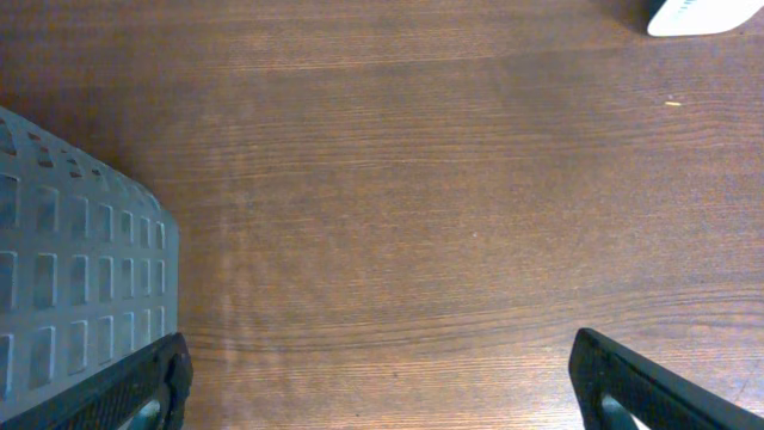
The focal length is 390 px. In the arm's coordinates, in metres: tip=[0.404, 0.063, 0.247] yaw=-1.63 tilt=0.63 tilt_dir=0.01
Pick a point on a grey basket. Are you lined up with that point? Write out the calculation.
Grey basket: pixel (88, 231)
Where the gripper would land if lowered vertically: (396, 303)
Error right in the image: about -0.176 m
Error up in the image: about 0.044 m
Image right, in the arm's axes = (cos(yaw), sin(yaw)) = (cos(-1.63), sin(-1.63)) = (-0.059, -0.998)
Image up, in the arm's axes = (-sin(yaw), cos(yaw)) = (0.998, -0.059)
Move = error right * image right + error up * image up = -0.176 * (-0.059, -0.998) + 0.044 * (0.998, -0.059) = (0.054, 0.173) m
Target = tip + move = (0.404, 0.063) + (0.054, 0.173) = (0.458, 0.236) m
Length of the move = sqrt(0.054^2 + 0.173^2) = 0.181 m
Lined up (within 0.02 m)? 0.181 >= 0.02, so no
